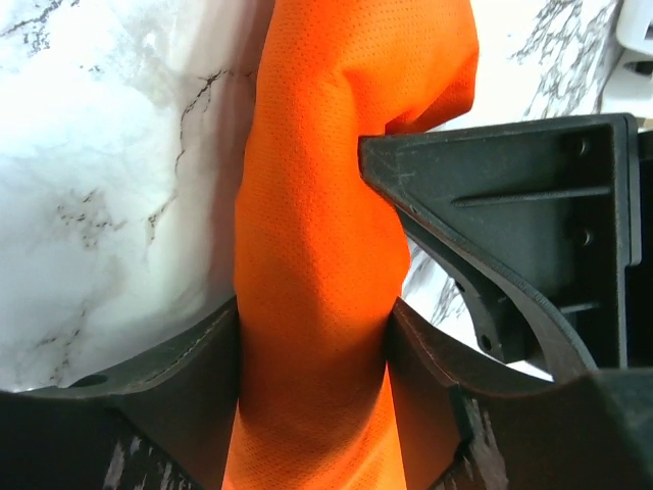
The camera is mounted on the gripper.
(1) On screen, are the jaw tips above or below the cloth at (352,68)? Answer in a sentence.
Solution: The jaw tips appear below the cloth at (352,68) in the image.
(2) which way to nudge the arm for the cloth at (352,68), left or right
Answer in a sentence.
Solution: The lateral correction needed for the cloth is to the right.
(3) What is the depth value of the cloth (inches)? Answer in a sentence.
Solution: Looking through the camera, the cloth is about 4.1 inches away.
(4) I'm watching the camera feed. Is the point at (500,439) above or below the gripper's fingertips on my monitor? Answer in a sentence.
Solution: In the picture, the point at (500,439) is below the gripper's fingertips.
